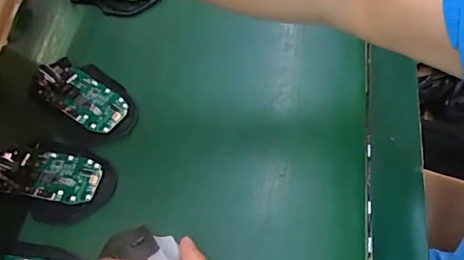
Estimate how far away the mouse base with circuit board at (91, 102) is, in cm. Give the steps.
Edges: (39, 65), (134, 127)
Actual size ≈ 11.2 cm
Size in pixels = √((134 − 39)² + (127 − 65)²) = 113 px
Focal length ≈ 430 px
Distance from the camera = focal length × actual size ÷ size in pixels = 430 × 11.2 ÷ 113 = 42.6 cm
